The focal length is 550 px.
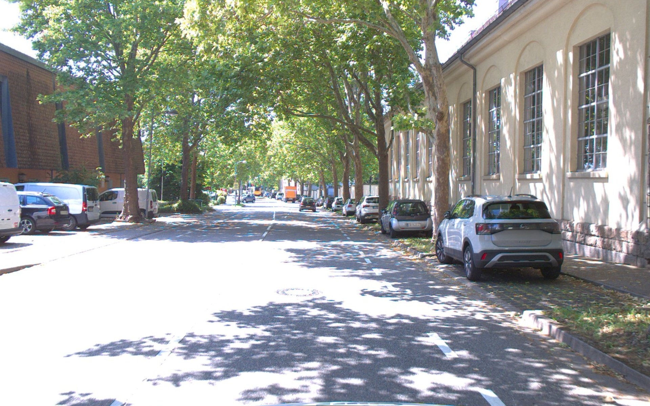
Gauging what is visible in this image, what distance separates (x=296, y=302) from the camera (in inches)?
324

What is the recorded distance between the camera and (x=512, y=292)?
9338 mm

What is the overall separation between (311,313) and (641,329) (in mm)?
3953

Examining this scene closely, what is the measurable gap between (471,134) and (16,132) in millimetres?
20850

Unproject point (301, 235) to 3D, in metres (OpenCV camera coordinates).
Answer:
(-1.22, 1.42, 22.97)

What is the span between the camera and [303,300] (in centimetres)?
838

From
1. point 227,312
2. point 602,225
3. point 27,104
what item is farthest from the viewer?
point 27,104

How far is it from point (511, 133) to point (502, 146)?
89cm

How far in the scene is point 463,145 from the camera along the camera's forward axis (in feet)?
83.8

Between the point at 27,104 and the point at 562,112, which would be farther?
the point at 27,104

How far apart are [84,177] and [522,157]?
74.8ft

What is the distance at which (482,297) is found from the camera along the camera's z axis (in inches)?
353

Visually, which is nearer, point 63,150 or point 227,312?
point 227,312

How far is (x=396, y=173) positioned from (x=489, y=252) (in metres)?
33.6

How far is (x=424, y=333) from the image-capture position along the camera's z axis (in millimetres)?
6440

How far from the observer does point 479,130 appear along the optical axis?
883 inches

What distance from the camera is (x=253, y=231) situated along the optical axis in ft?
80.0

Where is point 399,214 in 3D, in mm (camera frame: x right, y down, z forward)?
(2707, 543, 21442)

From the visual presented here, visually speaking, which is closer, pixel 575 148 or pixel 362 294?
pixel 362 294

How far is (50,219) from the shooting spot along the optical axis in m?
19.8

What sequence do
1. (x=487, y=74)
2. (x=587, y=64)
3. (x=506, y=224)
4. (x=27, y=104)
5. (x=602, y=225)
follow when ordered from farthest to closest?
(x=27, y=104) > (x=487, y=74) > (x=587, y=64) > (x=602, y=225) > (x=506, y=224)

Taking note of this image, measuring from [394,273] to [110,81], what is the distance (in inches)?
756

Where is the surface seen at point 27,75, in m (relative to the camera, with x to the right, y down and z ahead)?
(-15.13, -5.91, 27.33)
